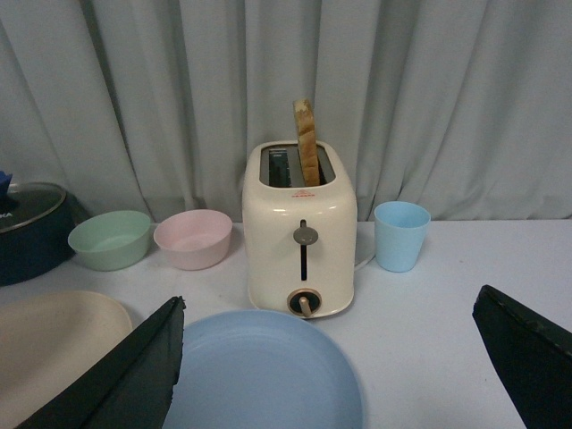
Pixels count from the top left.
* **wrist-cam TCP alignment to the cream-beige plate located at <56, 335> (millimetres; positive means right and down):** [-281, 259]
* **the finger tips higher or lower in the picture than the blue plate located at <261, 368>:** higher
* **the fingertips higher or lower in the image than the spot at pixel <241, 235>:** lower
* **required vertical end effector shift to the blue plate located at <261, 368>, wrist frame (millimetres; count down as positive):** 255
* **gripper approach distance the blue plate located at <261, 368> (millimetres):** 169
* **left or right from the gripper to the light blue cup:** right
